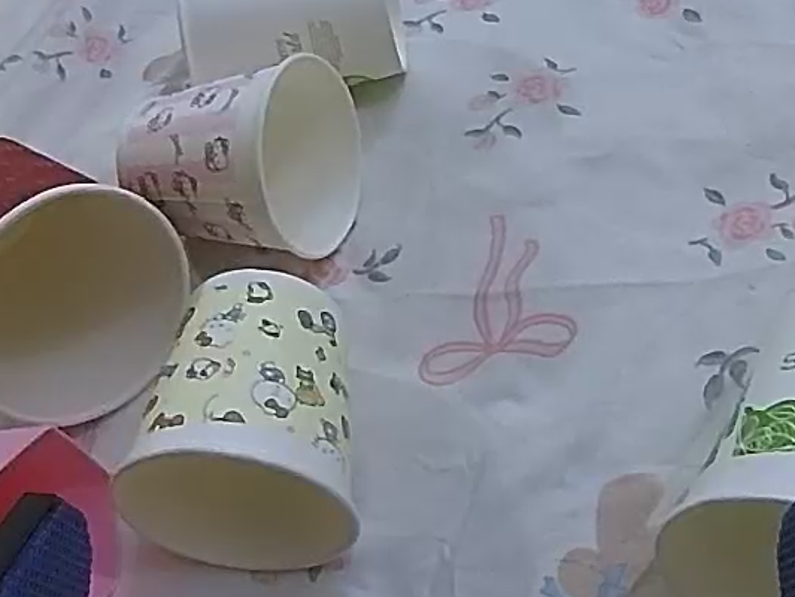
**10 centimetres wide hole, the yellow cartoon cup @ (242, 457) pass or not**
yes

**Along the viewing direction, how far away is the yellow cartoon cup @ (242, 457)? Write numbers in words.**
twenty-two centimetres

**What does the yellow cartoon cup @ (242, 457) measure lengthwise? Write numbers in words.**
nine centimetres

